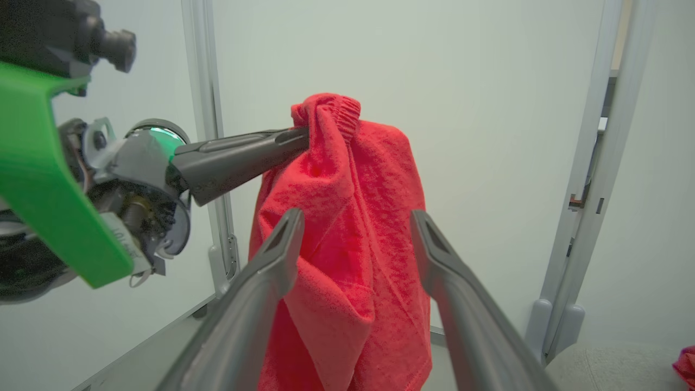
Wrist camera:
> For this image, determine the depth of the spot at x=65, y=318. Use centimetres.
51.9 centimetres
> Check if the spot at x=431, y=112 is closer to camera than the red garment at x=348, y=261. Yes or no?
no
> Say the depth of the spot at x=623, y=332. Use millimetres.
571 millimetres
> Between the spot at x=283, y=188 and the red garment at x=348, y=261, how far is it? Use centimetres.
5.4 centimetres
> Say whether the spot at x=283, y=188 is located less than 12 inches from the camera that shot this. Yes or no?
yes
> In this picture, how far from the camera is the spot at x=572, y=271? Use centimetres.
58.8 centimetres
